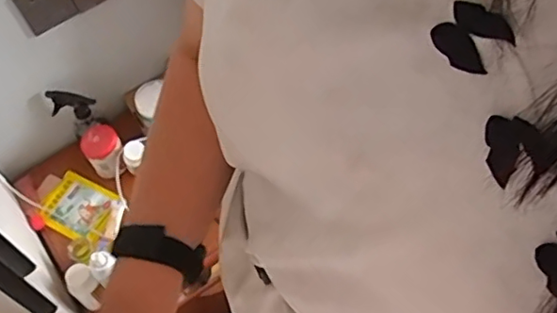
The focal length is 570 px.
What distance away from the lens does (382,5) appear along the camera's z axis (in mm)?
206

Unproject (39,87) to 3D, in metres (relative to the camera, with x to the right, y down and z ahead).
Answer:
(-0.435, -0.126, 1.034)

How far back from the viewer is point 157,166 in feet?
1.443

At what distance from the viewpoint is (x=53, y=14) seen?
0.943m

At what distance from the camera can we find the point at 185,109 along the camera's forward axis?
44.1 cm

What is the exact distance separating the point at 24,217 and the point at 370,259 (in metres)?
0.973

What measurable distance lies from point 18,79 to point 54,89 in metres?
0.071

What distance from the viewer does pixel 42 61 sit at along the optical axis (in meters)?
0.997

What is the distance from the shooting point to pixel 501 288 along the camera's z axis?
0.197 metres

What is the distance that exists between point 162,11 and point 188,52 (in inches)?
26.94

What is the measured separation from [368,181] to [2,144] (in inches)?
38.26

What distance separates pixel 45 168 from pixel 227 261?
781 mm

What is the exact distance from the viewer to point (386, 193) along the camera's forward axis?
0.766 ft

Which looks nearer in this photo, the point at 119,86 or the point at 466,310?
the point at 466,310

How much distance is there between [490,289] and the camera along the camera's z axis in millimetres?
201

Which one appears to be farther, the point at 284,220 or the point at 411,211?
the point at 284,220

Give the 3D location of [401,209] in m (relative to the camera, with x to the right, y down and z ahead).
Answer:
(0.049, 0.021, 0.229)

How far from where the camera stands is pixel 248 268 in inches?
18.08

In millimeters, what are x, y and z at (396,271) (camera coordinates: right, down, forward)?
(50, 48, 239)

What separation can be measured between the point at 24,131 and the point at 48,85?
0.104 meters

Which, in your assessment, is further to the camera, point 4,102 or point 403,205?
point 4,102

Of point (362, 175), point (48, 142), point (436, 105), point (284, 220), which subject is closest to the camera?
point (436, 105)

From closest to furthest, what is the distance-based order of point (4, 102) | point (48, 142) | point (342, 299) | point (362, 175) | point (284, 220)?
point (362, 175), point (342, 299), point (284, 220), point (4, 102), point (48, 142)
